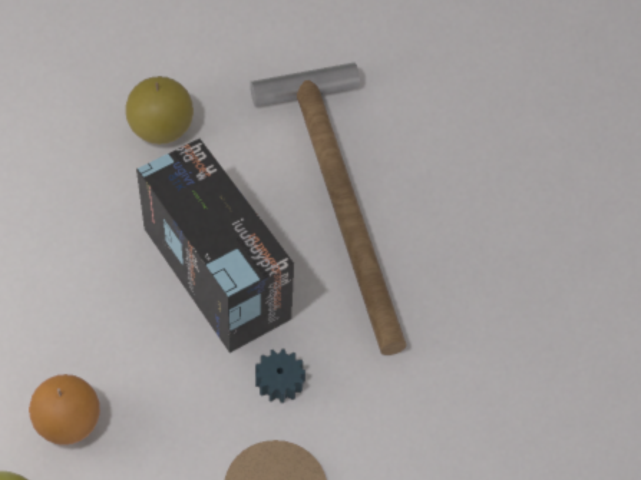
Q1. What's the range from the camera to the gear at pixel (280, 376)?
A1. 112 cm.

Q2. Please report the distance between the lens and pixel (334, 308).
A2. 118 cm.

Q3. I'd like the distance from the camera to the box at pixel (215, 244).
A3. 110 cm.

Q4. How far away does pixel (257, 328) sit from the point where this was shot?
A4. 115 cm.

